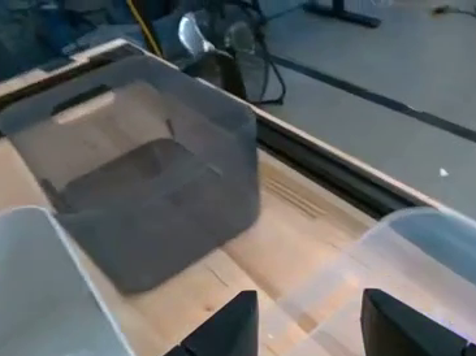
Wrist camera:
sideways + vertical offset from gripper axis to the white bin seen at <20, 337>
170 mm to the left and 95 mm down
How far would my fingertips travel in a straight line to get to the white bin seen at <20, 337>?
232 mm
